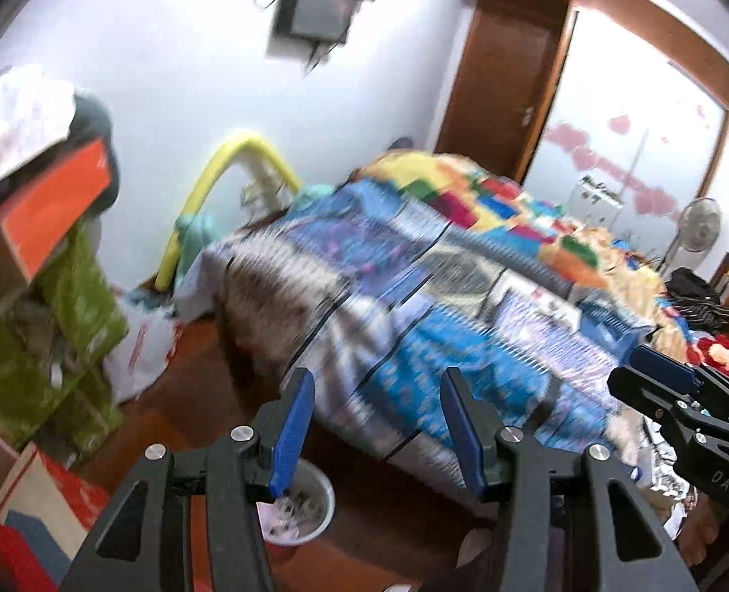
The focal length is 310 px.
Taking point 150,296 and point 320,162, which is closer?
point 150,296

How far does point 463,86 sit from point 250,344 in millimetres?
3008

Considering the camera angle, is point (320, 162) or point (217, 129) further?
point (320, 162)

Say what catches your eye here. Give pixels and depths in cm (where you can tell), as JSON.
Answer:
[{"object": "fan", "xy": [697, 226]}, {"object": "white plastic bag", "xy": [143, 345], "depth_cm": 70.2}, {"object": "colourful quilt", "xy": [503, 195], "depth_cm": 104.6}, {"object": "blue patterned cover", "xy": [452, 315], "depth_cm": 52.5}, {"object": "white bin", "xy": [302, 510], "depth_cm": 57.0}, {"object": "orange box", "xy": [57, 206]}]

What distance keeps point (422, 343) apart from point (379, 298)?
0.10 metres

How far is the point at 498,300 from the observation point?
579mm

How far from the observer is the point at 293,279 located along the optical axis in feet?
1.51

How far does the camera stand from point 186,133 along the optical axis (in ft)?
2.68

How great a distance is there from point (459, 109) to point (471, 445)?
319.1 cm

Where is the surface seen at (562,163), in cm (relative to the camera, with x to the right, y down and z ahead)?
(146.9, -100.4, 179.0)

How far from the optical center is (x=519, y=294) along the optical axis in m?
0.61

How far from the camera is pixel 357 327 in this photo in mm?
462

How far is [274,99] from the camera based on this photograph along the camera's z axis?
106.9 centimetres

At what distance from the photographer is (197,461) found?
6.5 cm

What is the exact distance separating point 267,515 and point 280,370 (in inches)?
15.56

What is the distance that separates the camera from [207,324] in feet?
3.19

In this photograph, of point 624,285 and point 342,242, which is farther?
point 624,285

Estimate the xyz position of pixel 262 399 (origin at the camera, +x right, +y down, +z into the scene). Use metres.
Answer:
(-0.295, 0.297, 0.818)
